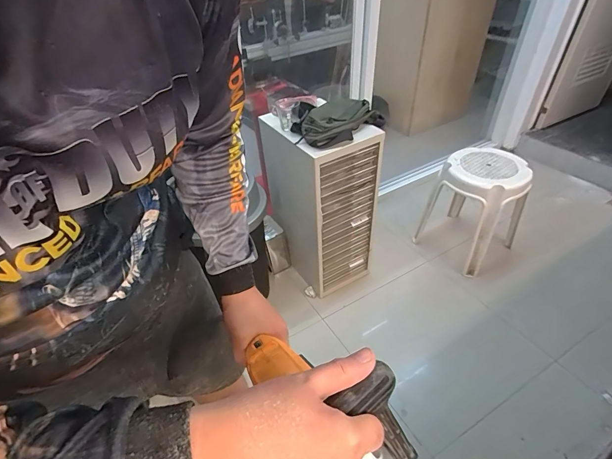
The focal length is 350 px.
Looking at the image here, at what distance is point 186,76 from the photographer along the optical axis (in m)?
0.271

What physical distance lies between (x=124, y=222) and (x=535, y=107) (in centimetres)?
248.2

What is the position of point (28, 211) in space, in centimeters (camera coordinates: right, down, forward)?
(-16.9, -1.1, 20.3)

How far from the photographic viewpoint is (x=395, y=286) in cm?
157.7

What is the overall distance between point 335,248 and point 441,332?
0.577 m

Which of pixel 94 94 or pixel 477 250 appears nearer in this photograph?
pixel 94 94

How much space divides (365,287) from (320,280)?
23.9cm

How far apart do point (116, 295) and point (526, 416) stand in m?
1.381

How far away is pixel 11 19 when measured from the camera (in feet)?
0.547

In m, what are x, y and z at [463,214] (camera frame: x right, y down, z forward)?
(0.822, -0.073, 1.877)

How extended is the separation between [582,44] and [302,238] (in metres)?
1.770

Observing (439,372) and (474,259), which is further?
(474,259)

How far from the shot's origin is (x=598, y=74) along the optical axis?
7.330ft

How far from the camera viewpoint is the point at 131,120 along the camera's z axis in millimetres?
242

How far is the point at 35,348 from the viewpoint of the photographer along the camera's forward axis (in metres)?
0.294

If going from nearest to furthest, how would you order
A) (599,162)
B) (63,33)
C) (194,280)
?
1. (63,33)
2. (194,280)
3. (599,162)

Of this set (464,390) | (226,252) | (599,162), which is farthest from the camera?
(599,162)

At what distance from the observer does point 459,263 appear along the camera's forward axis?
5.303 ft

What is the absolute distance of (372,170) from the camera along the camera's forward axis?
1265 mm

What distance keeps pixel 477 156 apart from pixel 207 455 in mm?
1603

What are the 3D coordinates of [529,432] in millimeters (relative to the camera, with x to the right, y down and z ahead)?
(720, 657, 1137)

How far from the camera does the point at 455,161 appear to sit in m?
1.526

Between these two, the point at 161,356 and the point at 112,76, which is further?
the point at 161,356
